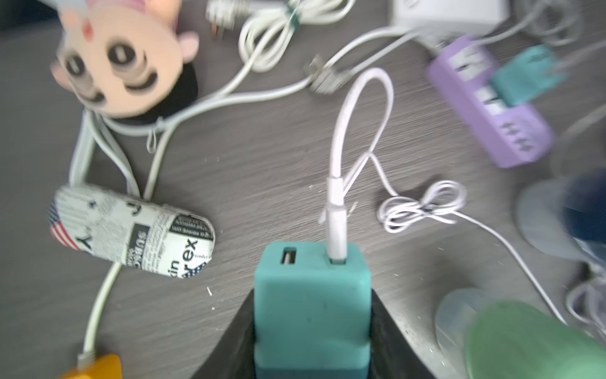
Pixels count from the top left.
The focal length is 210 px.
Distance from pixel <547, 157> to pixel <190, 147>, in centimeters? Answer: The Euclidean distance from pixel <190, 147> to pixel <547, 157> measures 44.6 centimetres.
Pixel <298, 284> from pixel <492, 290>, distance, in centimeters? Answer: The distance from pixel <298, 284> to pixel <492, 290> is 28.9 centimetres.
What distance is pixel <444, 318> from the camera at, in centimeters? Answer: Measured from the camera, pixel <444, 318> is 22.1 centimetres away.
Next, the distance between pixel <425, 75> and pixel <303, 178>. I need it in centimeters. Answer: The distance separating pixel <425, 75> and pixel <303, 178> is roughly 20.6 centimetres.
How far is pixel <190, 147> from me, looking through this camera, in centimeters? Answer: Measured from the camera, pixel <190, 147> is 25.9 centimetres away.
So how far away from us is pixel <492, 290> in this picture, in centimeters? Answer: The camera's distance to pixel <492, 290> comes out to 24.1 centimetres.
camera to pixel <547, 157> distance pls
I need it in centimeters. Answer: From the lens, pixel <547, 157> is about 26.6 centimetres away.
